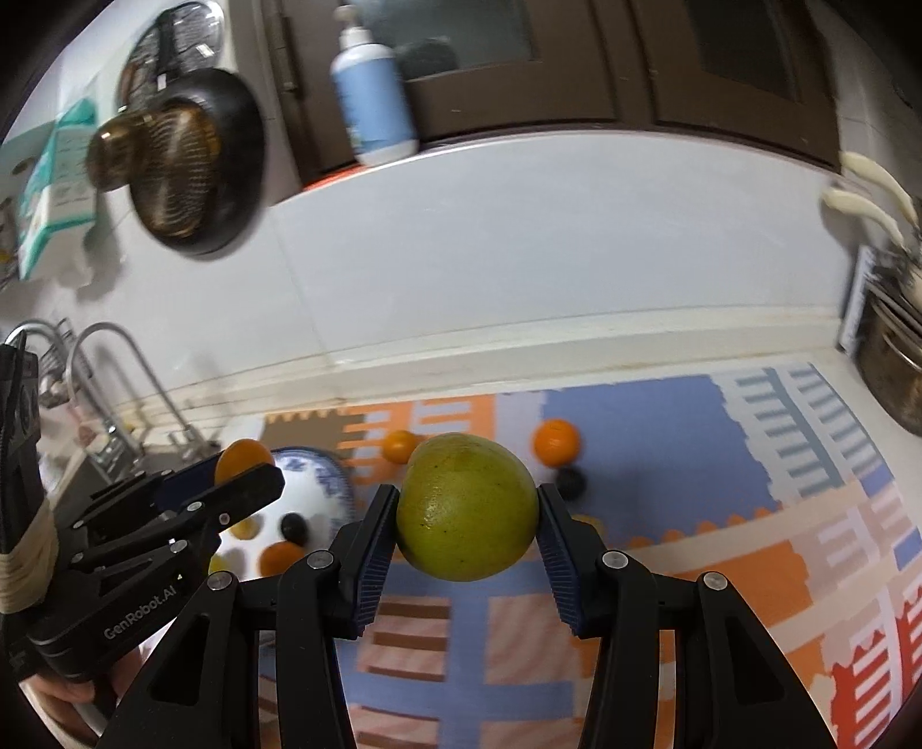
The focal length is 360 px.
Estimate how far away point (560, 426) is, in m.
0.272
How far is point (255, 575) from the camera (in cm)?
23.5
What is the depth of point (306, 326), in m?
0.373
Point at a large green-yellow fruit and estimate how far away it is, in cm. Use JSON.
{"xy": [468, 500], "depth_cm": 9.2}
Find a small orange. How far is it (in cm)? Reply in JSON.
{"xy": [555, 443], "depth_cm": 26.6}
